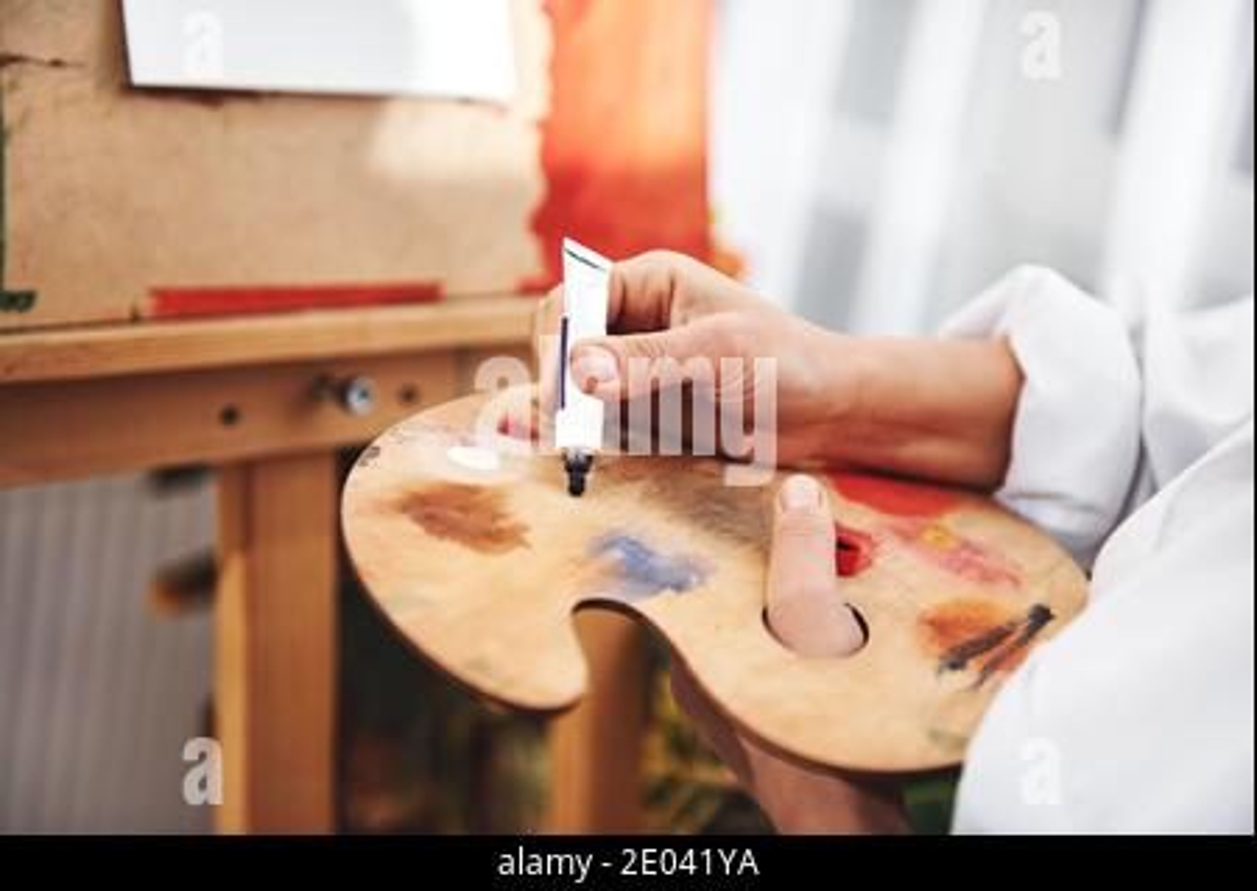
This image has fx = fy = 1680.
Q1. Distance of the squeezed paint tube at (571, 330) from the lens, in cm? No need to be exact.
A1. The distance between the lens and the squeezed paint tube at (571, 330) is 69 centimeters.

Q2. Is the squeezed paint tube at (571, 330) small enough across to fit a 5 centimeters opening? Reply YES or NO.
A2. YES

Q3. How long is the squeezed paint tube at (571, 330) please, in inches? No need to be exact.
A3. Lengthwise, the squeezed paint tube at (571, 330) comes in at around 4 inches.

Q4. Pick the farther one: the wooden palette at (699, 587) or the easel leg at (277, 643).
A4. Ranking the wooden palette at (699, 587) and the easel leg at (277, 643) by depth, the farther comes out as the easel leg.

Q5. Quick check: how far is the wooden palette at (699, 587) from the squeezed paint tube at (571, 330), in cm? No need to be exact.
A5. A string stretched from the wooden palette at (699, 587) to the squeezed paint tube at (571, 330) would measure 13 centimeters.

